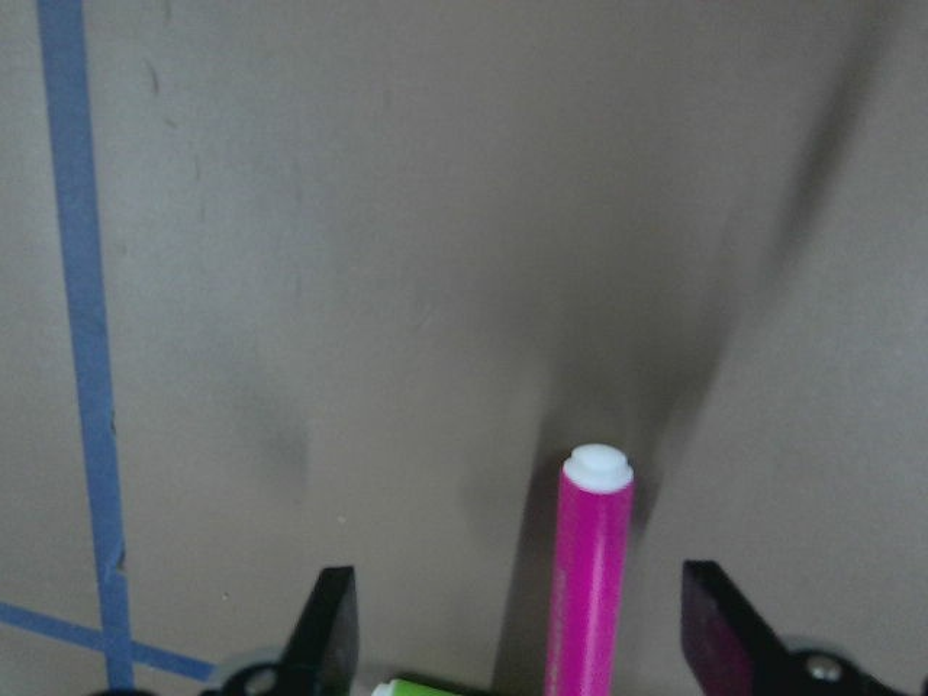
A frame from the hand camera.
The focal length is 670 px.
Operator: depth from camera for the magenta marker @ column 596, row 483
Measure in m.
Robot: 0.147 meters
